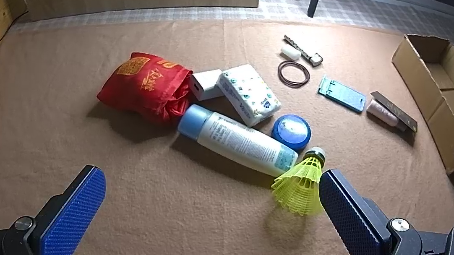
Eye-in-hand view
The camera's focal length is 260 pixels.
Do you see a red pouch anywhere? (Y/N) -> Y
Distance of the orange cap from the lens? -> No orange cap in view, so I can't say.
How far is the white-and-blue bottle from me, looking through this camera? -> 28.8 cm, roughly.
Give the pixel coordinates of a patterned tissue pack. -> column 249, row 94
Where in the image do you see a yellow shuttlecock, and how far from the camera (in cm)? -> column 300, row 180, 24.5 cm
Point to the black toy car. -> This image doesn't seem to have a black toy car in it.
